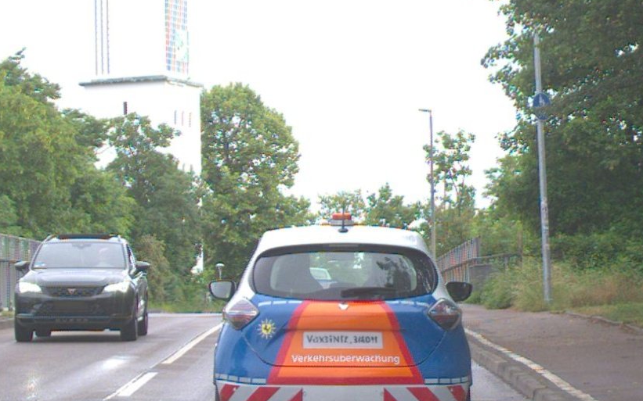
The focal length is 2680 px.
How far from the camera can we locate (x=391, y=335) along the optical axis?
16.7 meters

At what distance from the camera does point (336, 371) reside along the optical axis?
16.7 m

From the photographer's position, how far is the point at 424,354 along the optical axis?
660 inches

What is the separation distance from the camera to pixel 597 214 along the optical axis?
64591 millimetres

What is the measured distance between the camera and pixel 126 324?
40747mm

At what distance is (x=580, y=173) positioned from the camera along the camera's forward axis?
2541 inches

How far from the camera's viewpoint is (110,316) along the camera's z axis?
40.5 metres

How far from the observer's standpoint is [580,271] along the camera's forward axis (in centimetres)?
5685
